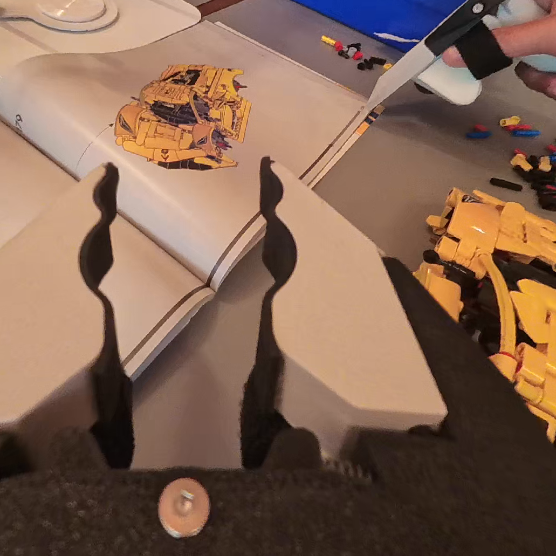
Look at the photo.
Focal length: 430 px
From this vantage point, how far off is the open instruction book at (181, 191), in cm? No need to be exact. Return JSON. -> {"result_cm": 23}
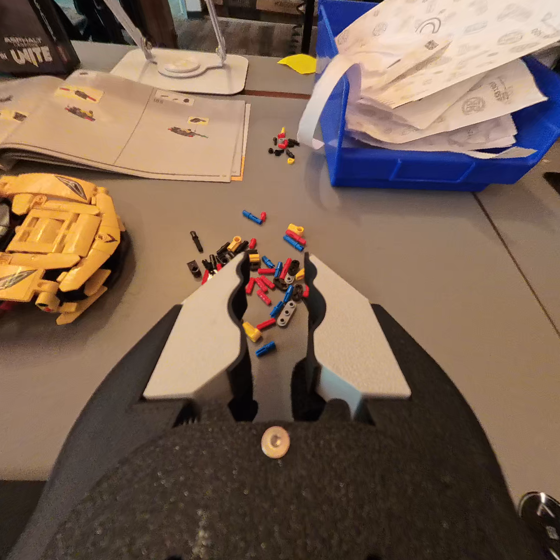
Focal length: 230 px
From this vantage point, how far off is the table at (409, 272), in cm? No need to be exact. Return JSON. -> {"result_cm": 22}
